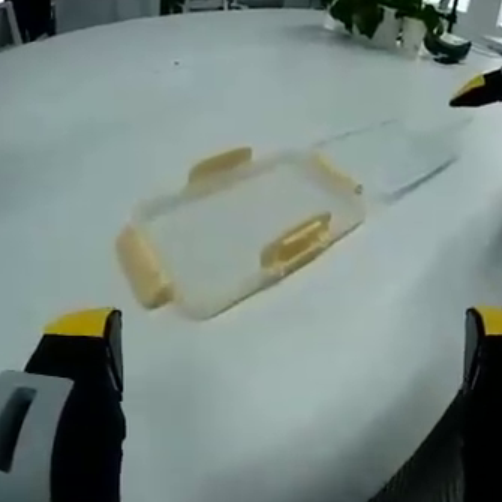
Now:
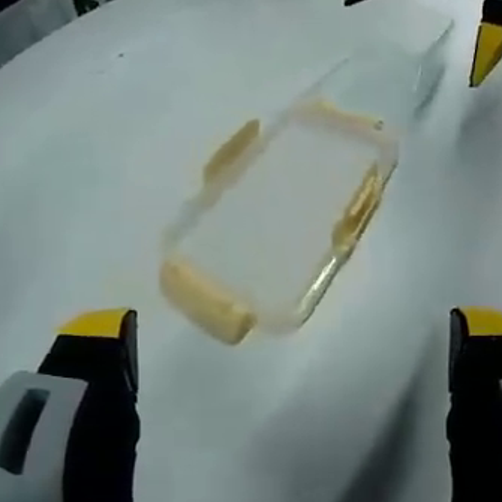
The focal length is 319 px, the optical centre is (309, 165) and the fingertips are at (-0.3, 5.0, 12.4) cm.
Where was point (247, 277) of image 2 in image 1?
[185, 264]
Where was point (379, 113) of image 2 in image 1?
[361, 179]
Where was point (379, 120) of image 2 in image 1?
[359, 185]
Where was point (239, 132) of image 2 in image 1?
[229, 152]
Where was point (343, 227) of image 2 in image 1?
[274, 252]
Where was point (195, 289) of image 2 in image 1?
[138, 254]
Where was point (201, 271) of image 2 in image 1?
[150, 243]
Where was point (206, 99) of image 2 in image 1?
[228, 122]
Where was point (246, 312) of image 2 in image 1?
[165, 285]
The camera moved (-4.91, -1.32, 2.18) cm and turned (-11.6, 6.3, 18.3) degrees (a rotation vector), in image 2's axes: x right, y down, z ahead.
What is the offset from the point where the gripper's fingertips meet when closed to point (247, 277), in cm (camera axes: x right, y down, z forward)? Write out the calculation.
Same point in image 1: (185, 264)
Lens distortion: too large to triangulate
Depth ≈ 17.7 cm
Right of the camera ≈ -3.6 cm
Down from the camera ≈ 6.6 cm
From the fingertips = (right, down, depth) - fingertips = (-3.6, 6.6, 17.7) - (-0.3, 5.0, 12.4) = (-3.3, 1.6, 5.3) cm
Between the fingers? no
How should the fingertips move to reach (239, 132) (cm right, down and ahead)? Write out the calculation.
Same point in image 1: (229, 152)
Lens distortion: small
Without the rotation = (229, 152) rotated by (11.6, -6.3, -18.3) degrees = (178, 119)
Parallax in x = 178 - 239 = -61 px
Pixels from centre = 178 - 309 = -131 px
Depth = (focal length · move right - pixels from centre · move ahead) / parallax = (319 · (-4.91) - (-131) · 2.18) / (-61) = (-1566.29 - (-285.58)) / (-61) = -1280.71 / (-61) = 21.0 cm
Right of the camera = (x - centre x) · depth / focal length = (239 - 309) · 21.0 / 319 = -4.6 cm
Down from the camera = (y - centre y) · depth / focal length = (132 - 165) · 21.0 / 319 = -2.2 cm
From the fingertips = (right, down, depth) - fingertips = (-4.6, -2.2, 21.0) - (-0.3, 5.0, 12.4) = (-4.3, -7.2, 8.6) cm
Between the fingers? no
